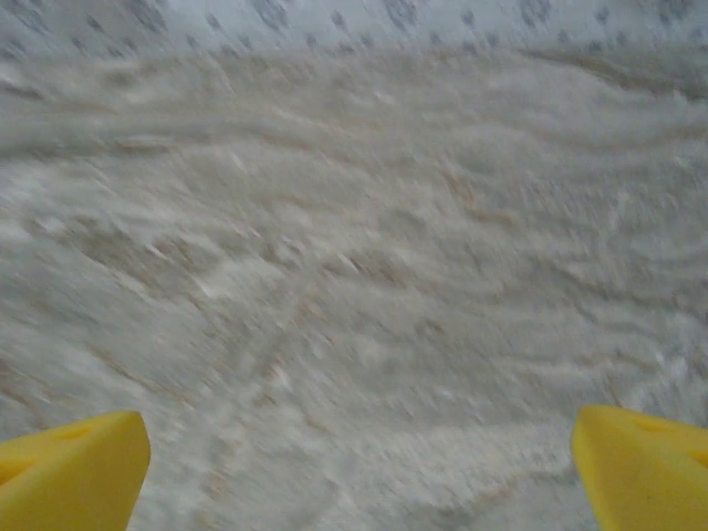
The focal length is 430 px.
Work out whether pixel (228, 500) or pixel (1, 180) is the more distant one.
pixel (1, 180)
Which is nearer in depth, pixel (217, 361) or pixel (667, 131)?
pixel (217, 361)
How much distance separates the camera from pixel (56, 250)?
28.9 centimeters
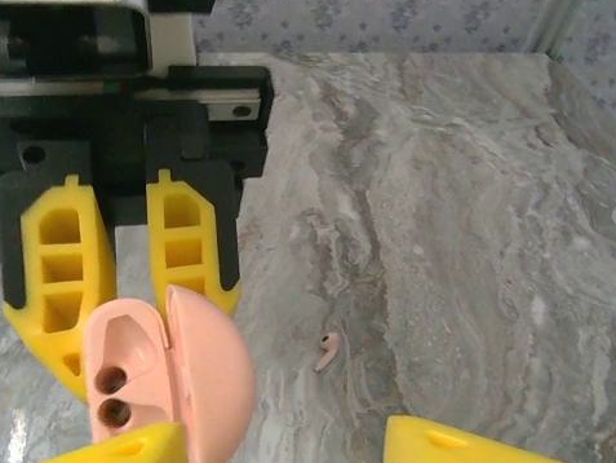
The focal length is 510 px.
Work out whether pixel (375, 102) or pixel (14, 432) is the more distant one.
pixel (375, 102)
Which is nearer in depth, pixel (386, 61) or pixel (522, 322)?
pixel (522, 322)
How much distance separates the camera from pixel (459, 406)?
37.2 centimeters
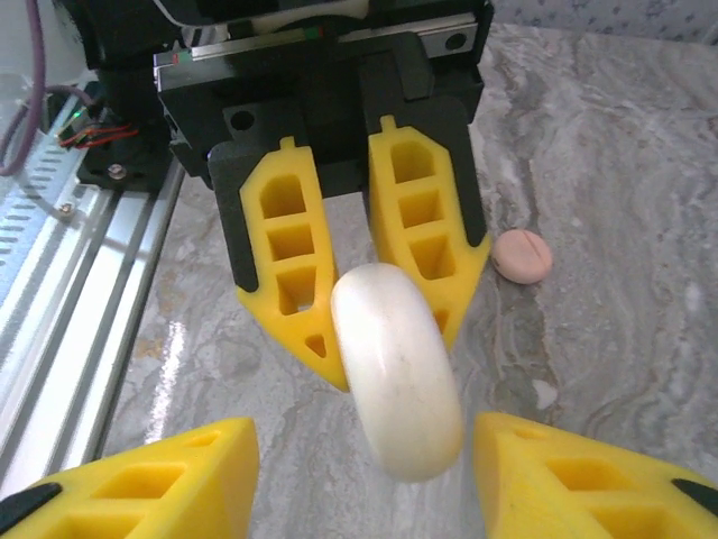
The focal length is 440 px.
Work out whether pixel (674, 328) or pixel (296, 81) is the more distant one.
pixel (674, 328)
Which is nearer in depth, pixel (224, 48) or pixel (126, 35)?
pixel (224, 48)
How much distance separates the camera from pixel (459, 219)?
11.1 centimeters
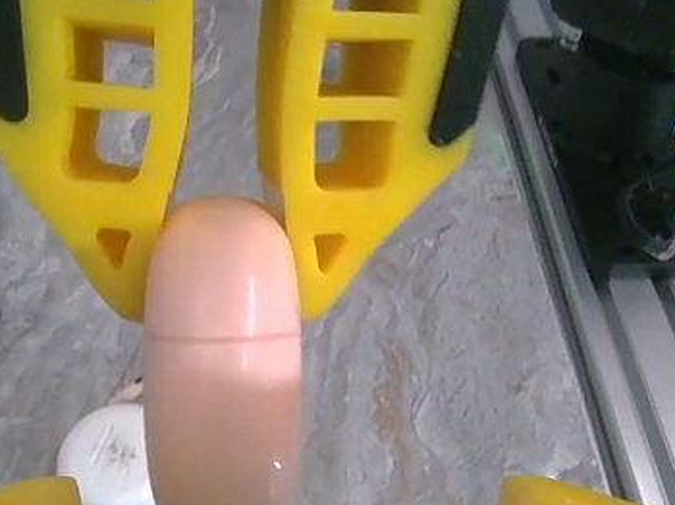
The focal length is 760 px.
Work out whether pixel (228, 257) or pixel (629, 39) is the more distant one.
pixel (629, 39)
Which is nearer in depth, pixel (446, 58) or pixel (390, 459)?
pixel (446, 58)
How much distance separates the camera from pixel (10, 14)?
8.2 centimeters
